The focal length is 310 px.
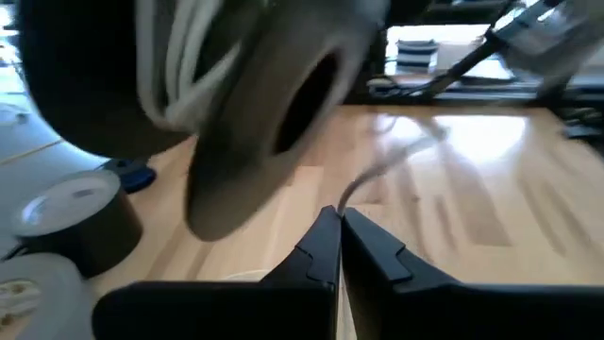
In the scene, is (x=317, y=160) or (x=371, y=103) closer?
(x=317, y=160)

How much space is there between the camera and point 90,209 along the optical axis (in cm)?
32.4

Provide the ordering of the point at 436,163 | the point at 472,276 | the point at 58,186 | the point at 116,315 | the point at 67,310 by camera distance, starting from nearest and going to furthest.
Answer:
the point at 116,315 < the point at 67,310 < the point at 472,276 < the point at 58,186 < the point at 436,163

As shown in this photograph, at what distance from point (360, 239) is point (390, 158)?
452 mm

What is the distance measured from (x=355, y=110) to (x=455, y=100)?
0.22m

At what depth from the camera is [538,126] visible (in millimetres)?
576

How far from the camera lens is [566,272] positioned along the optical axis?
0.32 m

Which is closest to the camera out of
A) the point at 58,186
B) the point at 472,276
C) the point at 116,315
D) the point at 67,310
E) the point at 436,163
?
the point at 116,315

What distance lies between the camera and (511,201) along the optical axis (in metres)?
0.41

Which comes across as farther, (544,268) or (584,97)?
(584,97)

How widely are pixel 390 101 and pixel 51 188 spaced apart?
0.61 meters

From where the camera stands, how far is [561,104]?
2.010ft

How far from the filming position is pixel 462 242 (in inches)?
13.99

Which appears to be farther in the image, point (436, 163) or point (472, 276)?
point (436, 163)

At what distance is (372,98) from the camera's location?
0.68m

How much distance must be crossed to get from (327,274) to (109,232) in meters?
0.35

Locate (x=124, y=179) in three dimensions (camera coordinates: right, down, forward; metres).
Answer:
(-0.266, 0.010, 0.447)

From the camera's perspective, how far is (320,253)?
0.07 meters

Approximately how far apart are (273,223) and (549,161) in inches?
17.69

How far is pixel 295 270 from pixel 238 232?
0.34 metres

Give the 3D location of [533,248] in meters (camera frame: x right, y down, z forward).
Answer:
(0.260, 0.086, 0.343)

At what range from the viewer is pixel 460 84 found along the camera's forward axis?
27.91 inches

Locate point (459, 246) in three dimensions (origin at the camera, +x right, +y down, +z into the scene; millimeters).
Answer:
(179, 84, 352)
